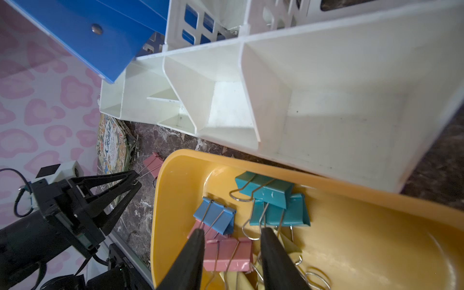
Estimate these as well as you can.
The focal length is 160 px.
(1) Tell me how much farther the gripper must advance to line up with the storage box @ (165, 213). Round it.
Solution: Close to 3 inches.
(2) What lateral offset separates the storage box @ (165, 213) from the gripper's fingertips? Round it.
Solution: About 3 inches to the left, I think.
